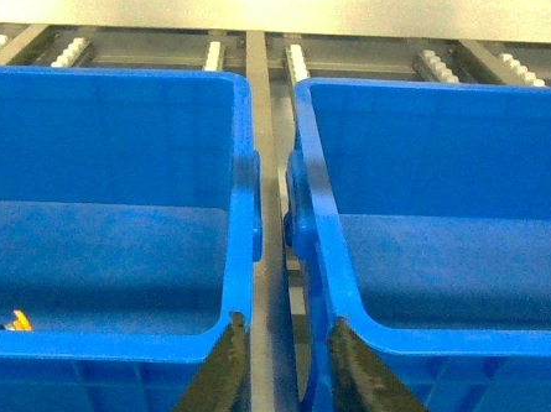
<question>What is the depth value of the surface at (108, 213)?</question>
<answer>Roughly 54.5 centimeters.</answer>
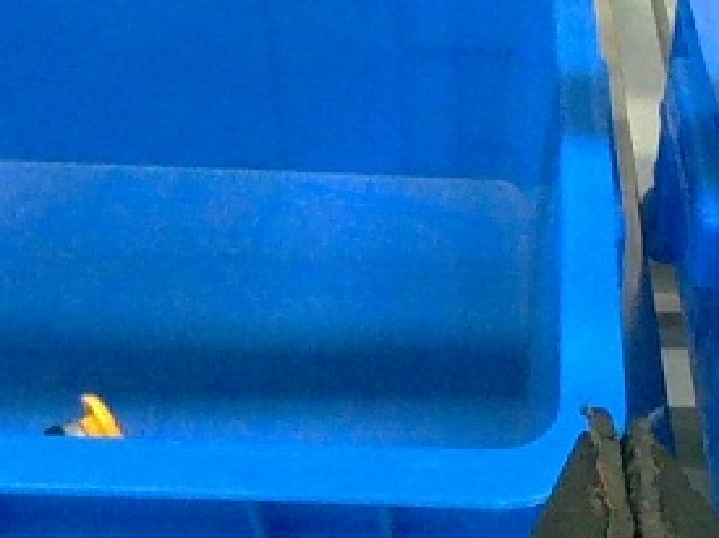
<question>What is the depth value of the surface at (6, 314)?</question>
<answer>Roughly 51.7 centimeters.</answer>
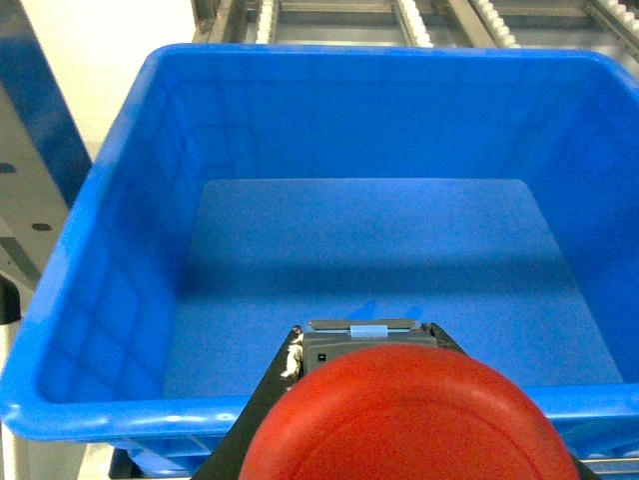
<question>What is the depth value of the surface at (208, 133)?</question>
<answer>Roughly 40.4 centimeters.</answer>
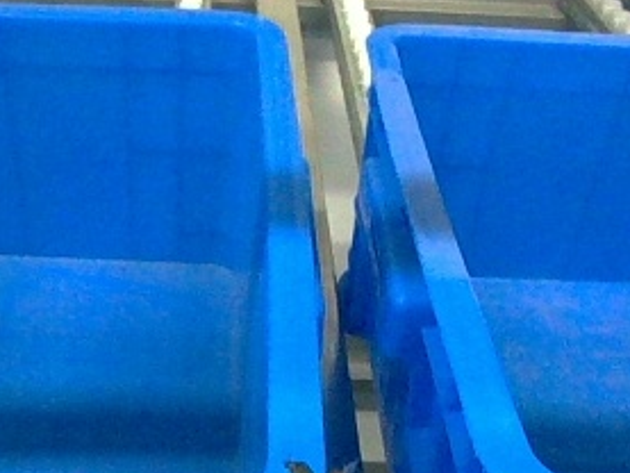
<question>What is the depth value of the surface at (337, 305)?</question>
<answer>Roughly 52.1 centimeters.</answer>
